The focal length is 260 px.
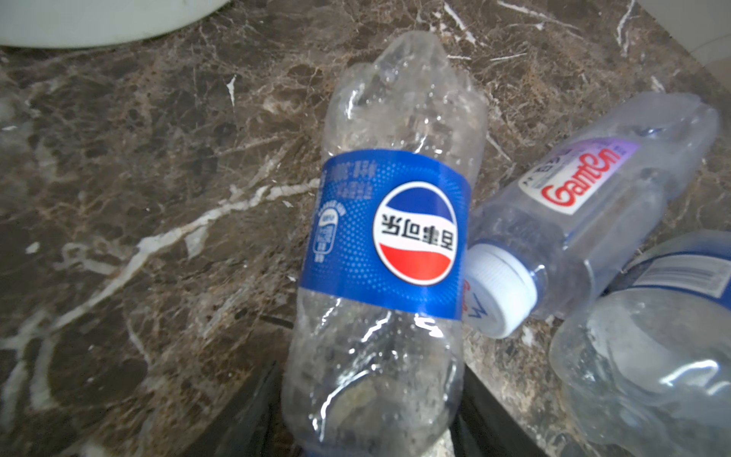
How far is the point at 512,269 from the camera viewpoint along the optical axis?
0.305ft

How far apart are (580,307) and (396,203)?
88mm

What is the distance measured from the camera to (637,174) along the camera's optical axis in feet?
0.353

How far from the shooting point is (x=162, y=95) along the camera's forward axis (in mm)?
126

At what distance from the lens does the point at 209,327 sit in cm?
10.3

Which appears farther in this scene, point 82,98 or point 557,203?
point 82,98

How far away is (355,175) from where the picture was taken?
0.247 ft

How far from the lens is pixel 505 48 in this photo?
0.650ft

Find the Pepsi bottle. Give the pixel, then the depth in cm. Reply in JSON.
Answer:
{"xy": [387, 237], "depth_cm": 6.9}

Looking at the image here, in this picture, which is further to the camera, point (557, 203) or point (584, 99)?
point (584, 99)

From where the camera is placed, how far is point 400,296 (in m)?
0.067

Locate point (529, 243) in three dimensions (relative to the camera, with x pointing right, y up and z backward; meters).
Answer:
(0.061, -0.005, -0.093)

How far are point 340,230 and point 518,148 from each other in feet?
0.511

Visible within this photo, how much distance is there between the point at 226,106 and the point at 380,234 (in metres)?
0.114

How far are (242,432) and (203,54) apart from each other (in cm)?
16.3

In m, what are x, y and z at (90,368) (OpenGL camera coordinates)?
(-0.097, -0.047, -0.091)

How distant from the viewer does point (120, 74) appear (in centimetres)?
12.4

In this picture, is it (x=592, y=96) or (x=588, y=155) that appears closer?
(x=588, y=155)
